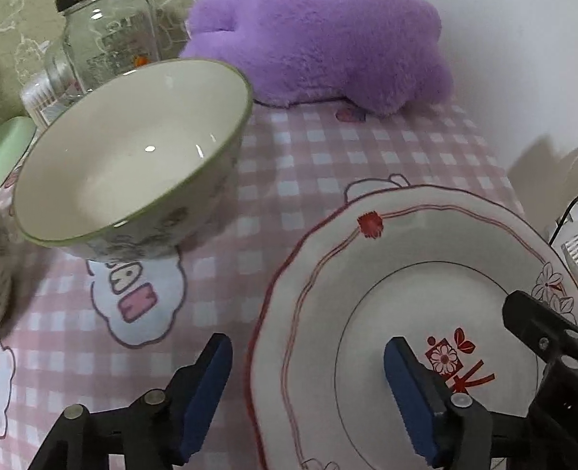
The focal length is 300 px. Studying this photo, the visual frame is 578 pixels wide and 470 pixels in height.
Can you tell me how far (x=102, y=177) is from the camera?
0.152 meters

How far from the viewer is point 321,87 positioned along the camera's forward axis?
207 millimetres

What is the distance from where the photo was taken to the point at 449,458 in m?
0.049

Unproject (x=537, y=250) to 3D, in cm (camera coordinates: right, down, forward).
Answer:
(13.4, 0.5, 11.9)

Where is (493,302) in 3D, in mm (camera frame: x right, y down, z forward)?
(107, 33, 126)

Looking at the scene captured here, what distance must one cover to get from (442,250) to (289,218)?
0.276 feet

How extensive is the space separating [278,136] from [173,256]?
10.9 cm

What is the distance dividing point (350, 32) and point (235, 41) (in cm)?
8.6

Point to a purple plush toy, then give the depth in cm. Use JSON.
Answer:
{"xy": [319, 35], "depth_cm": 17.6}

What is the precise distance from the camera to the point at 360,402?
0.108 metres

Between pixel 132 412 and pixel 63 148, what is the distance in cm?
14.5

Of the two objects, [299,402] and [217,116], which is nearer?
[299,402]

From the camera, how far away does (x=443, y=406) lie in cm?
6.3

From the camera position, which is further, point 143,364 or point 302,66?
point 302,66

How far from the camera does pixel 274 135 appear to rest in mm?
204

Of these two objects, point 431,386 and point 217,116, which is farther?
point 217,116

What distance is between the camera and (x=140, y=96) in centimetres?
14.5

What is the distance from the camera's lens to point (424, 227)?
0.435ft
